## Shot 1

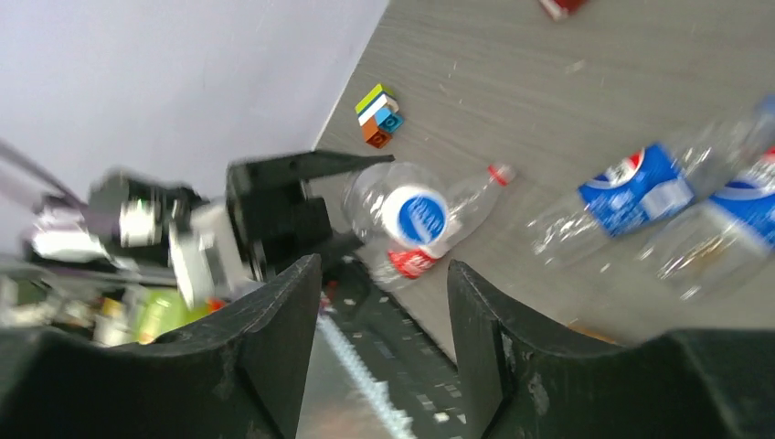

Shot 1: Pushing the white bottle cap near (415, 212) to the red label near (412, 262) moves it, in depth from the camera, farther
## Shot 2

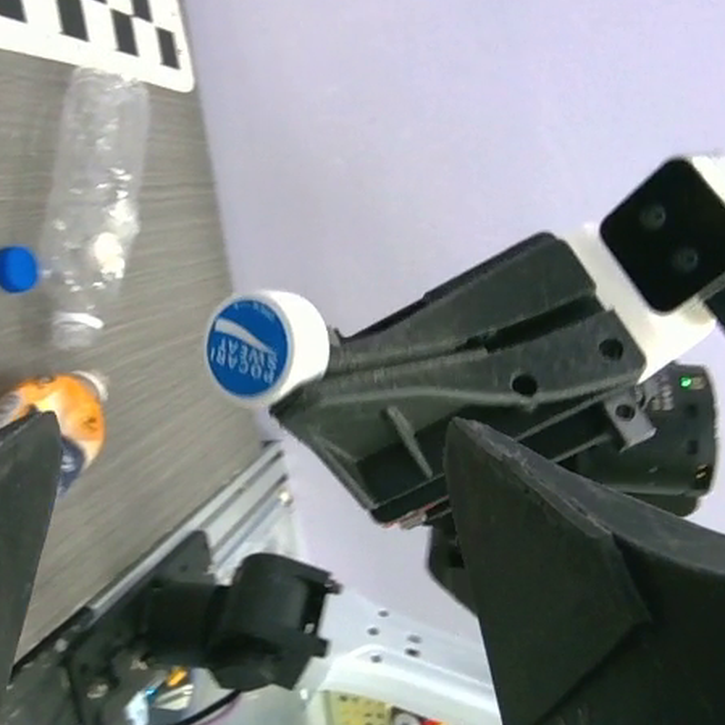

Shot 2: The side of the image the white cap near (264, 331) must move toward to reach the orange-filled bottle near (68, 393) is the left.
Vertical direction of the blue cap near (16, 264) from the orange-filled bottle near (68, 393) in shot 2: up
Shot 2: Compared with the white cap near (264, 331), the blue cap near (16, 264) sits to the left in the photo.
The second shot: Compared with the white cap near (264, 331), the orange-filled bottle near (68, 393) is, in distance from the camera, farther.
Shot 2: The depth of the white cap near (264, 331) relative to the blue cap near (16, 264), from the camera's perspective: closer.
